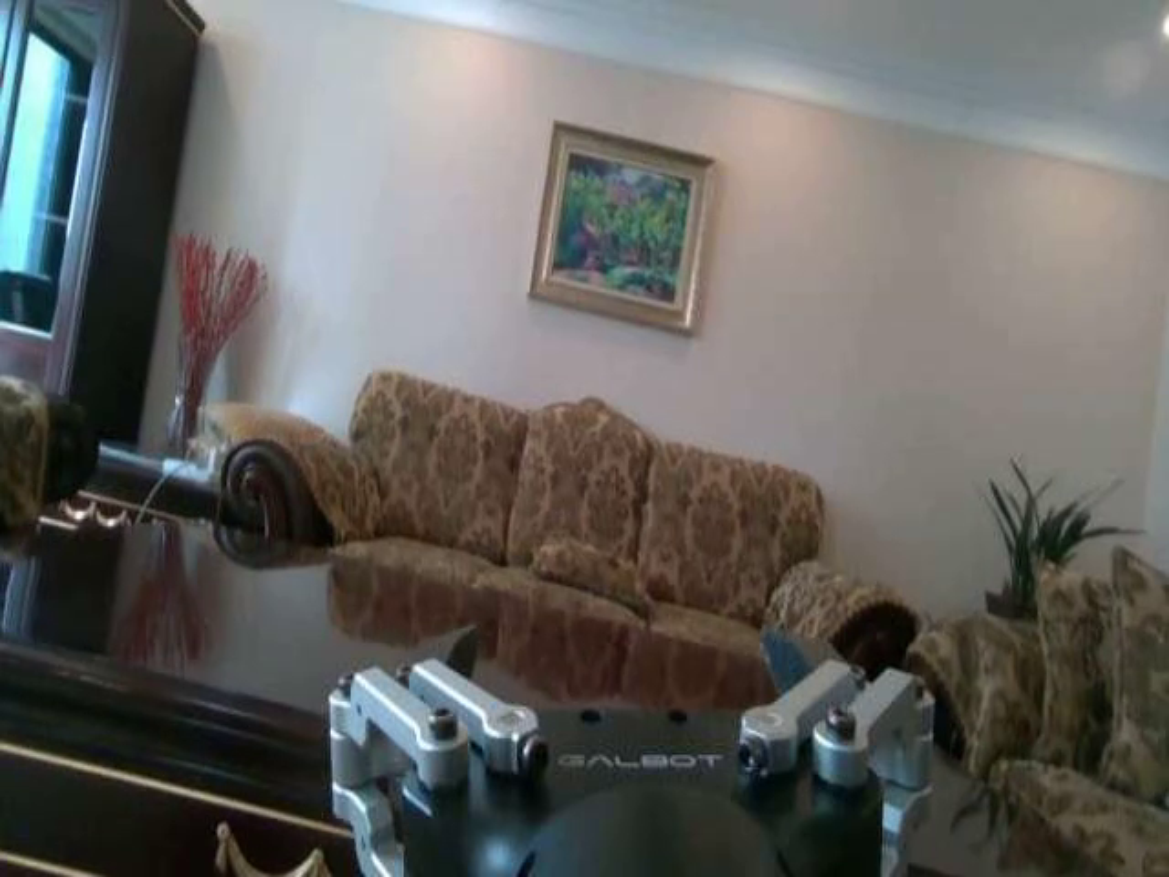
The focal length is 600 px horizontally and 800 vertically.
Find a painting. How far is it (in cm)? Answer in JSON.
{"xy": [623, 220], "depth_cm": 288.4}
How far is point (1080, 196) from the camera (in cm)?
287.9
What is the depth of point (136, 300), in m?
2.77
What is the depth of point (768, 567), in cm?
244.9
